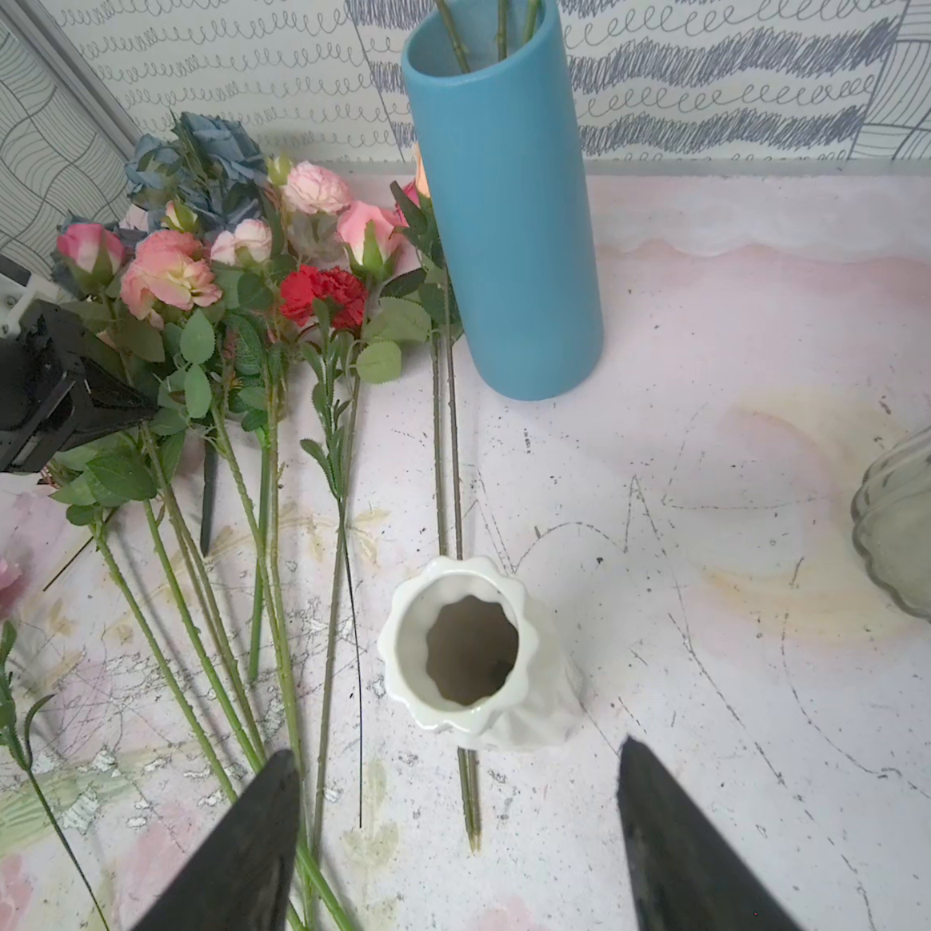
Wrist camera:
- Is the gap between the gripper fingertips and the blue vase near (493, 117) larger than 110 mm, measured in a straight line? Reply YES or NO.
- YES.
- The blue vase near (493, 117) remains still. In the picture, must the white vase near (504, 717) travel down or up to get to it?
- Up.
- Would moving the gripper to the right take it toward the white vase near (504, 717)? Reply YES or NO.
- YES.
